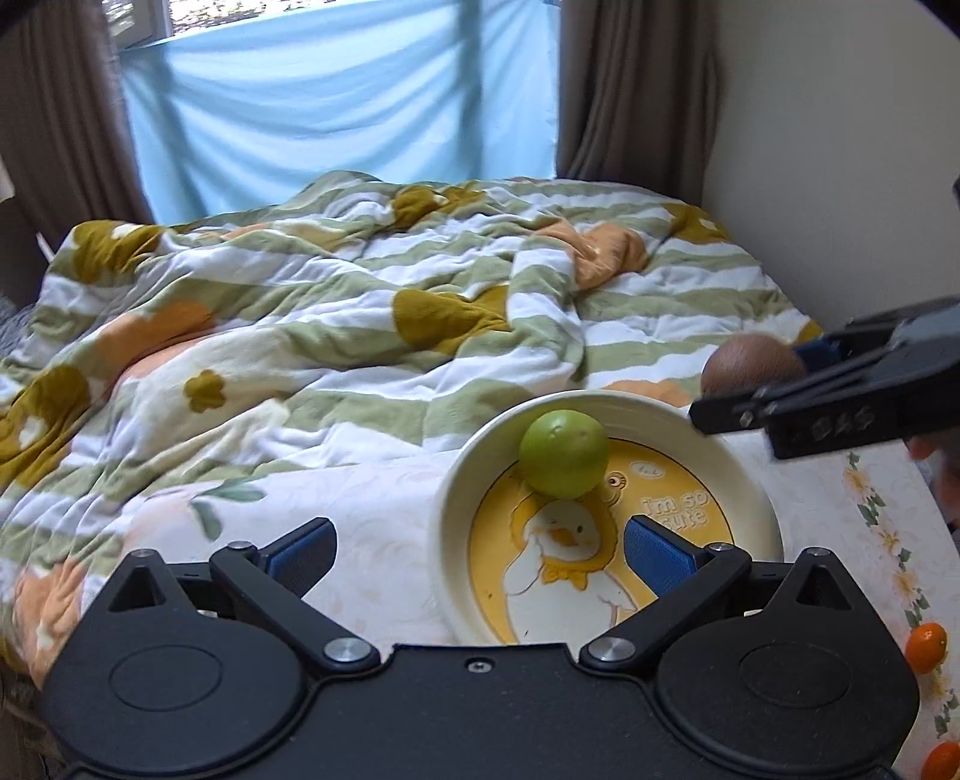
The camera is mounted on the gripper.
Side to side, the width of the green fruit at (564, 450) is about 4.8 cm.
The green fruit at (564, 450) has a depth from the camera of 23.3 cm.
